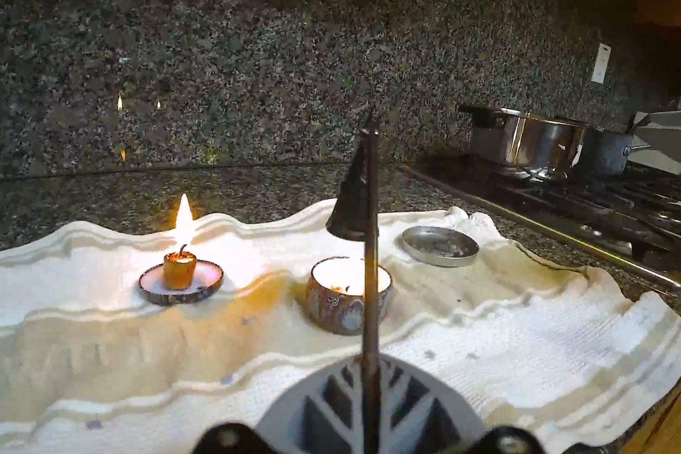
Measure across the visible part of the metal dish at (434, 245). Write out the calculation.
Actual size ≈ 8.3 cm
Edges: (401, 241), (478, 251)
Apparent size = √((478 − 401)² + (251 − 241)²) = 78 px
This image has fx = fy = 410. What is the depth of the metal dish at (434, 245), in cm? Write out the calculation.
Depth = focal length × actual size / apparent size = 410 × 8.3 / 78 = 43.6 cm
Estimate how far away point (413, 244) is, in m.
0.427
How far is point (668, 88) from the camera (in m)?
1.443
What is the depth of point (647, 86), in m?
1.335
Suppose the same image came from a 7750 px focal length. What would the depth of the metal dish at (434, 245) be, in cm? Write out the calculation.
Depth = focal length × actual size / apparent size = 7750 × 8.3 / 78 = 824.7 cm
